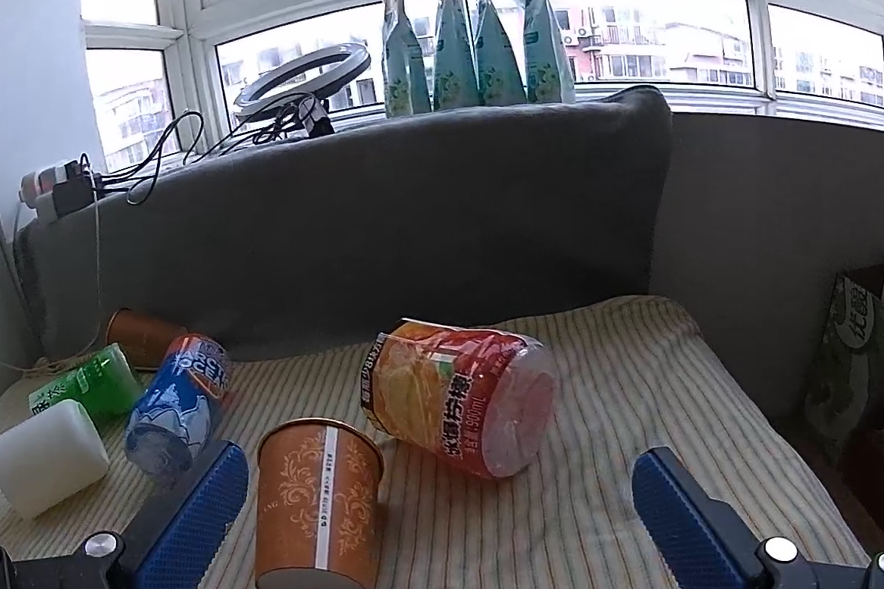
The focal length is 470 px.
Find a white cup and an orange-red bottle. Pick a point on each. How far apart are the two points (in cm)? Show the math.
White cup: at (47, 452), depth ≈ 24.8 cm
Orange-red bottle: at (463, 397), depth ≈ 22.9 cm
Gap in the image plane ≈ 31.1 cm
Depth gap = 24.8 - 22.9 = 1.9 cm
Distance = sqrt(gap in the image plane^2 + depth gap^2) = sqrt(31.1^2 + 1.9^2) = 31.2 cm
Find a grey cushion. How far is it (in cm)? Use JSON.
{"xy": [358, 246], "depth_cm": 44.3}
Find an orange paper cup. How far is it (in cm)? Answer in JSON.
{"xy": [318, 512], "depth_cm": 18.9}
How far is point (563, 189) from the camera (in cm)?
41.2
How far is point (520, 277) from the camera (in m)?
0.45
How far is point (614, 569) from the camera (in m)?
0.19
